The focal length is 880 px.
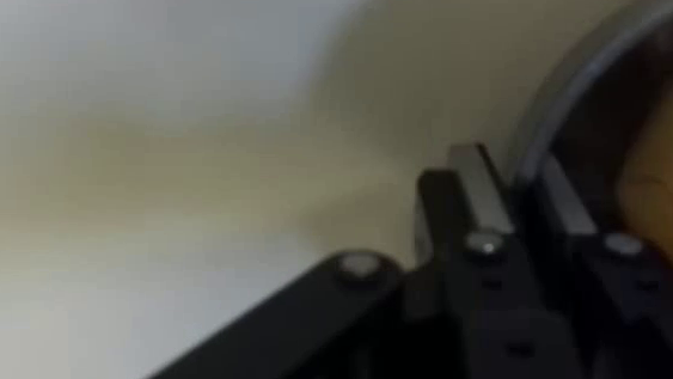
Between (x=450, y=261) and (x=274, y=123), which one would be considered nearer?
(x=450, y=261)

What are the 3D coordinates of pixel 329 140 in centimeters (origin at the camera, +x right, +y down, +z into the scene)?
(-0.1, -1.0, 17.7)

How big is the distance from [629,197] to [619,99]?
2.1 cm

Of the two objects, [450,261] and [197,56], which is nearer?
[450,261]

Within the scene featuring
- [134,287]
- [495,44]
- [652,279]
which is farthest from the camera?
[134,287]

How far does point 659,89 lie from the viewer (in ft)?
0.549

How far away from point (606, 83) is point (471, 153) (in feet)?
0.101

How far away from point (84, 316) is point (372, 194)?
69mm

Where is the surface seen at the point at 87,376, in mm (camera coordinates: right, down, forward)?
(-55, 41, 199)

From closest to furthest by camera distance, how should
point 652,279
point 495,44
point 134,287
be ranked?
point 652,279 → point 495,44 → point 134,287

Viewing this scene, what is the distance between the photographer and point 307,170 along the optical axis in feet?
0.590

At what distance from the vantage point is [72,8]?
17.1 cm

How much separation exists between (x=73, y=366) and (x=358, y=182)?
0.251 ft

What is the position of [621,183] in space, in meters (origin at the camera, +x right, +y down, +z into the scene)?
(0.054, -0.001, 0.167)

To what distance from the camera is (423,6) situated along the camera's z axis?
0.167 meters

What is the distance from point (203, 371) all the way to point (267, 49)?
0.086m

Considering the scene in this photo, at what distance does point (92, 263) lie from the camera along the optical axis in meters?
0.189

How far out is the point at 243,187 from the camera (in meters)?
0.182

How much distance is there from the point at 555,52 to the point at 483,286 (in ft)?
0.219

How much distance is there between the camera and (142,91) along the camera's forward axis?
0.578 ft

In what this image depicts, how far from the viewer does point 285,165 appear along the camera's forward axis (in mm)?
180

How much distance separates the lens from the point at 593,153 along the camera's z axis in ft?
0.573

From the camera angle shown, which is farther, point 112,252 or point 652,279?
point 112,252
